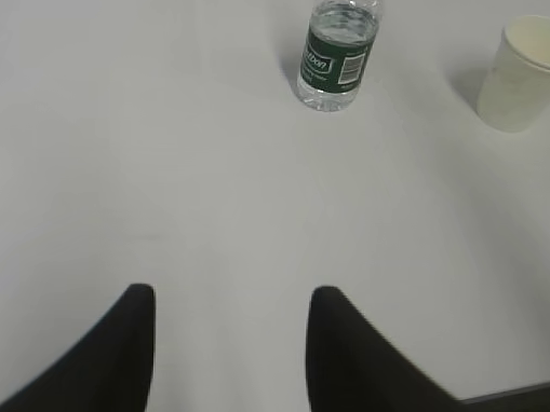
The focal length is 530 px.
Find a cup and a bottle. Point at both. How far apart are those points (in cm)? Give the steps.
Cup: at (528, 73), depth ≈ 43.7 cm
Bottle: at (340, 38), depth ≈ 44.1 cm
Difference across the image ≈ 15.5 cm
Depth difference = 44.1 - 43.7 = 0.4 cm
Straight-line distance = sqrt(difference across the image^2 + depth difference^2) = sqrt(15.5^2 + 0.4^2) = 15.5 cm
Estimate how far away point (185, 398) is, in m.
0.336
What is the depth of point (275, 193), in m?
0.457
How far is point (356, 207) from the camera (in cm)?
44.7
